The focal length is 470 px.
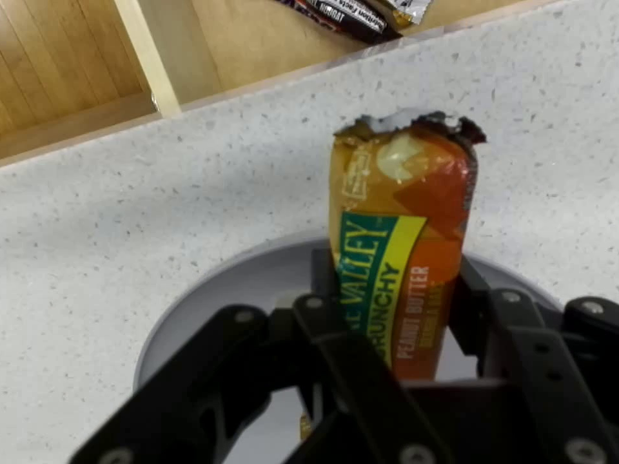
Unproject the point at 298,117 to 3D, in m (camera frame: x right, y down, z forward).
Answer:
(-0.005, -0.050, 0.205)

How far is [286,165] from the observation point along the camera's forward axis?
21.6cm

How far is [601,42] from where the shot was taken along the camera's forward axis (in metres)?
0.181

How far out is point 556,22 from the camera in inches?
7.06

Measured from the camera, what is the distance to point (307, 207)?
22.4 cm

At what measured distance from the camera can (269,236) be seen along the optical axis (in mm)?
233

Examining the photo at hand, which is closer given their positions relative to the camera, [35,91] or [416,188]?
[416,188]

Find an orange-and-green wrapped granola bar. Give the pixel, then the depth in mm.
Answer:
[402,218], 133 mm

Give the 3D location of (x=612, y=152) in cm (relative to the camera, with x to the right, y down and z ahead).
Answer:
(12.7, -3.3, 19.9)

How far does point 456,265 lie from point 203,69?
0.250 m

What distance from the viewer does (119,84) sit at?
1068mm

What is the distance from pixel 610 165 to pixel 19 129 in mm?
1283

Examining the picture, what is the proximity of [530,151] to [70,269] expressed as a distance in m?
0.237

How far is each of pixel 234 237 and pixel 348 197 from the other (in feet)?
0.371

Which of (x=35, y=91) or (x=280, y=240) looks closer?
(x=280, y=240)

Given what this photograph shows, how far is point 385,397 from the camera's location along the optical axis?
0.083 meters

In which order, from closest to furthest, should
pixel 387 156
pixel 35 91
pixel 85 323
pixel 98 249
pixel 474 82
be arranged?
pixel 387 156 < pixel 474 82 < pixel 98 249 < pixel 85 323 < pixel 35 91

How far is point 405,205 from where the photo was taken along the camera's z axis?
13.1cm
